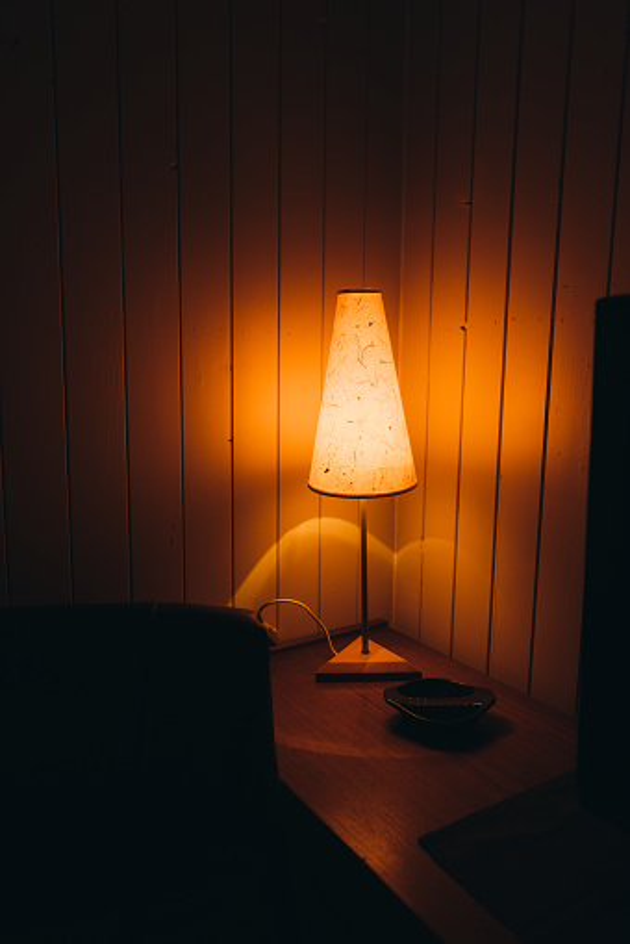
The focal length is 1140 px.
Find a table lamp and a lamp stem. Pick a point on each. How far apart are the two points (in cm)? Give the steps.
Table lamp: pixel (364, 449), depth ≈ 139.0 cm
Lamp stem: pixel (364, 577), depth ≈ 146.9 cm
Gap across the image ≈ 16.3 cm
Depth gap = 146.9 − 139.0 = 7.9 cm
Distance = √(gap across the image² + depth gap²) = √(16.3² + 7.9²) = 18.1 cm
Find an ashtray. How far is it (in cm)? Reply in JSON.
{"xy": [440, 701], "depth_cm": 135.5}
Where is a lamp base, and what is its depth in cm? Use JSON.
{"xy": [365, 664], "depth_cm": 148.0}
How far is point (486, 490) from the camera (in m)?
1.513
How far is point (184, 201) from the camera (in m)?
1.445
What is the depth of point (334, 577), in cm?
165.0
